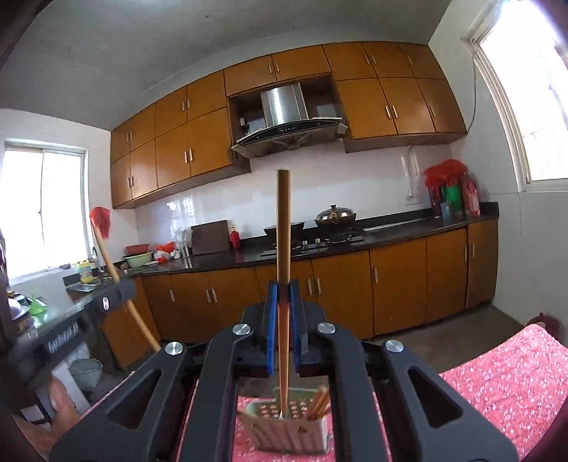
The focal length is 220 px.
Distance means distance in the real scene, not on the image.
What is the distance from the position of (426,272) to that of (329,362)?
60.10 inches

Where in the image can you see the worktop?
(504, 377)

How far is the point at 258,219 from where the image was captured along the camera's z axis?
200.3 centimetres

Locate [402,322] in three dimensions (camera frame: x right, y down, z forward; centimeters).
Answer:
(85.2, 65.5, 130.4)

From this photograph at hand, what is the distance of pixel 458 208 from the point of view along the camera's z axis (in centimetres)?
141.9

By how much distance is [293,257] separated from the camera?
4.525 feet

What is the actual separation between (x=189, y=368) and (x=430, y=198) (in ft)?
7.129

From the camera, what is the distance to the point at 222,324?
153.9 cm

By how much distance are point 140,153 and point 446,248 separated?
2786 millimetres

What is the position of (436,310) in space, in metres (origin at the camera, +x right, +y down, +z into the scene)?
(1.125, 0.581, 1.246)

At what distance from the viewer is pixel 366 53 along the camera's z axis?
131.3cm

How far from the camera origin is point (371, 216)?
181.8 cm

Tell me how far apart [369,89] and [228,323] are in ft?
6.953

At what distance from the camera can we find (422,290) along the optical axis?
125.6 centimetres

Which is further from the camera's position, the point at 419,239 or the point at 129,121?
the point at 129,121

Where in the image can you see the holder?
(288,431)

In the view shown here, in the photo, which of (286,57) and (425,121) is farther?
(286,57)

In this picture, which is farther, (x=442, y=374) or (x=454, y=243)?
(x=454, y=243)

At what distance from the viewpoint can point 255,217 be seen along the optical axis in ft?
6.588
